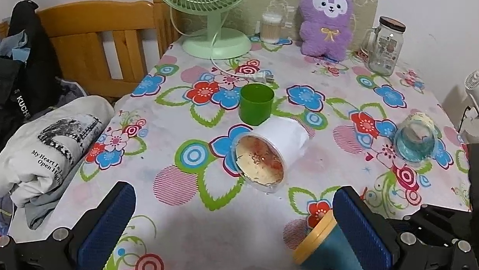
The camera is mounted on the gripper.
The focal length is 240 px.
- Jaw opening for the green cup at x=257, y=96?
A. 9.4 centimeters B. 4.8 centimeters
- B.
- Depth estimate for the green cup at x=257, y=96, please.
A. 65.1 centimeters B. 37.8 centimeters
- B.
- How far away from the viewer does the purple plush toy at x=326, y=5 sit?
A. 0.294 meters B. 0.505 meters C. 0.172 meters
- B.
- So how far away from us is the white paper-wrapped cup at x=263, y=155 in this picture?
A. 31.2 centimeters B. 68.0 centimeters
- A.
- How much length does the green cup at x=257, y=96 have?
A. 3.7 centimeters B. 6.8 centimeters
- B.
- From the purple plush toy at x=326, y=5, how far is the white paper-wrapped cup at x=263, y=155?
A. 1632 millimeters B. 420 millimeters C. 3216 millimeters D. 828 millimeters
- B.
